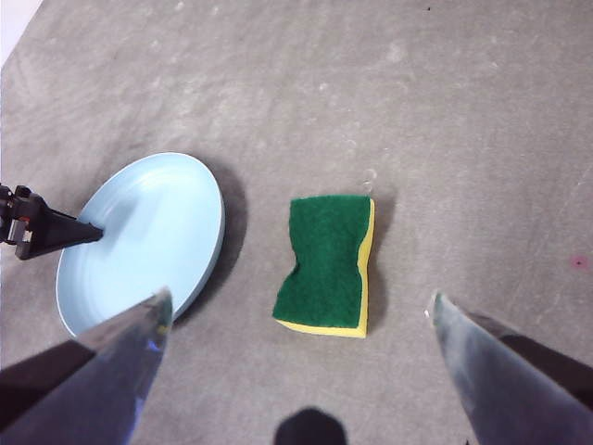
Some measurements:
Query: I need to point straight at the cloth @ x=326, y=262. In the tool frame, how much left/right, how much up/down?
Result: 1.7 cm right and 6.6 cm down
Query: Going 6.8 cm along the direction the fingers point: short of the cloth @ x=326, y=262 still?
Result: yes
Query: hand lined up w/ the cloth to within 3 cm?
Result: no
